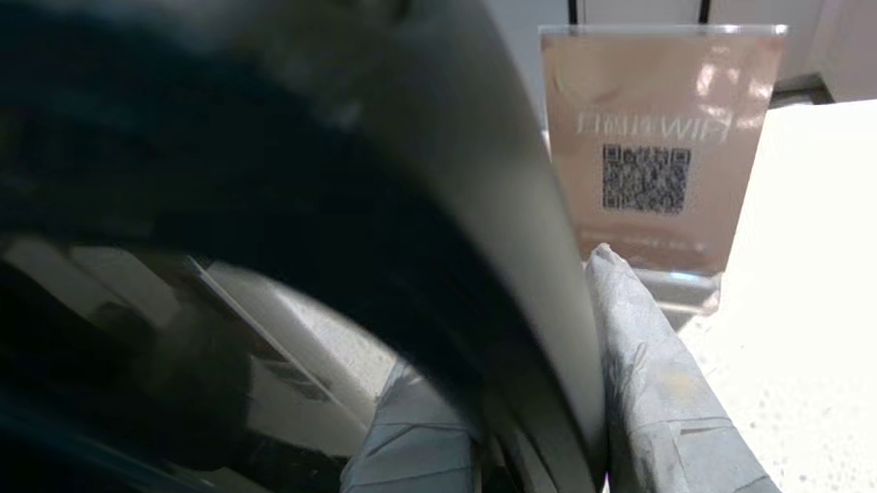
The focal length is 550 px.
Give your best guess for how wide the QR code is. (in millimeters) 43 millimetres wide.
